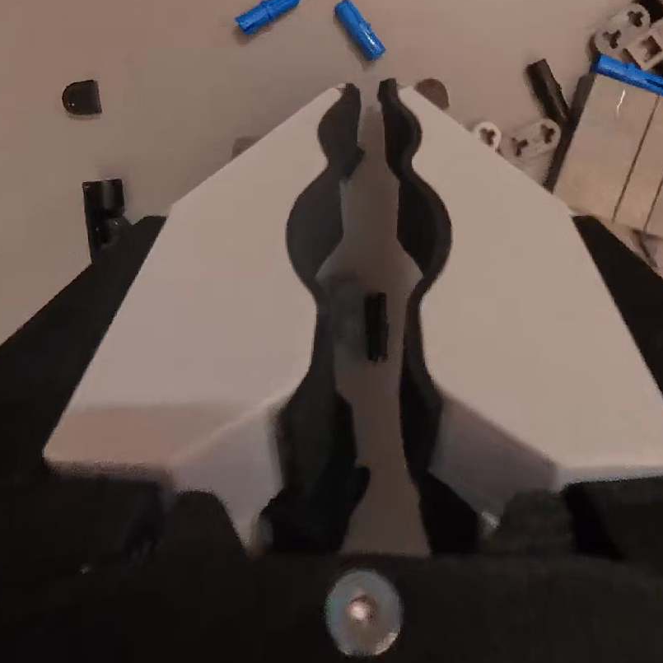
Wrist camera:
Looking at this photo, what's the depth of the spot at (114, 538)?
The spot at (114, 538) sits about 0.066 m away.
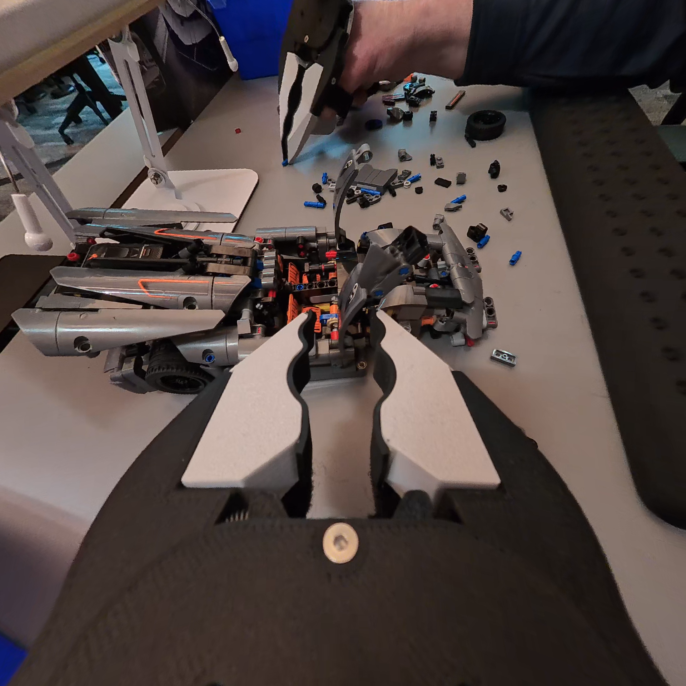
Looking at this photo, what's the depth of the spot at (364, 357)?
The spot at (364, 357) sits about 0.208 m away.
